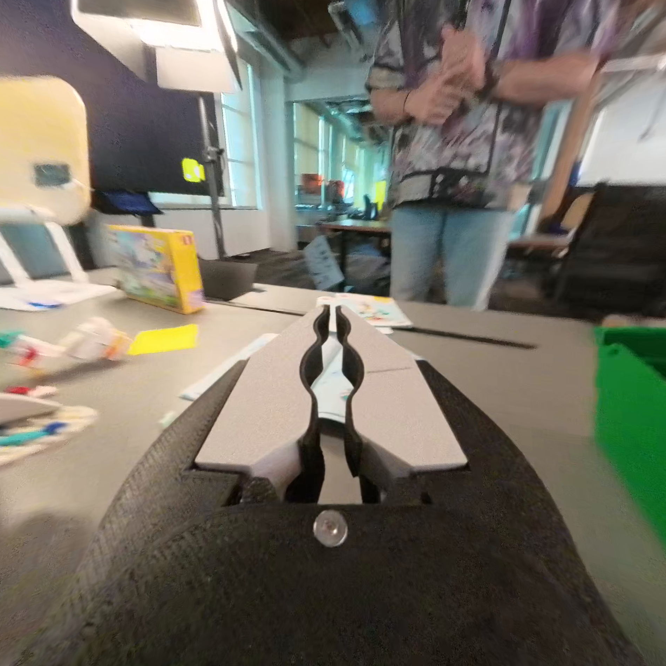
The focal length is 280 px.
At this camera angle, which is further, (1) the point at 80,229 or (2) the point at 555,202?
(2) the point at 555,202

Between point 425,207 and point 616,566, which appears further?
point 425,207

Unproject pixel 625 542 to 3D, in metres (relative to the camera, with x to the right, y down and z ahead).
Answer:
(0.182, 0.130, 0.176)

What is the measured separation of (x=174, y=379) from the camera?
0.33 meters

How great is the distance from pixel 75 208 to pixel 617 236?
2171 mm

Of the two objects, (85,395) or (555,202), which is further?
(555,202)

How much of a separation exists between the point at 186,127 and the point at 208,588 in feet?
8.09

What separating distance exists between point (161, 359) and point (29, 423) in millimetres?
227

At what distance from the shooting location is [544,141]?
4.80 m

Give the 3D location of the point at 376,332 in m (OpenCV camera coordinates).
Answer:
(0.017, -0.001, 0.112)

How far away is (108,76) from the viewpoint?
1.41 m

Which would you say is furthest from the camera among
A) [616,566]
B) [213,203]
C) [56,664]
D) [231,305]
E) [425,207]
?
[425,207]

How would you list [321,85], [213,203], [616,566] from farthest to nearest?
[321,85], [213,203], [616,566]

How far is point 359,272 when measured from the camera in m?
3.99

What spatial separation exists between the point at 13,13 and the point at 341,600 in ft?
6.85

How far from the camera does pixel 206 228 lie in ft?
13.23

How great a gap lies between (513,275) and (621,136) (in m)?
3.39

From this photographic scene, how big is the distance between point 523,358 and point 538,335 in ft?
0.36

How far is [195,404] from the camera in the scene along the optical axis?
8.0cm

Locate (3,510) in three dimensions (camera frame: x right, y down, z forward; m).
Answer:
(-0.213, 0.114, 0.184)

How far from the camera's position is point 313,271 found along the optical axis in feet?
8.69

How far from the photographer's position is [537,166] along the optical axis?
193.58 inches

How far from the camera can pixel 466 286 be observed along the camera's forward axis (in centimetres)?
99.5
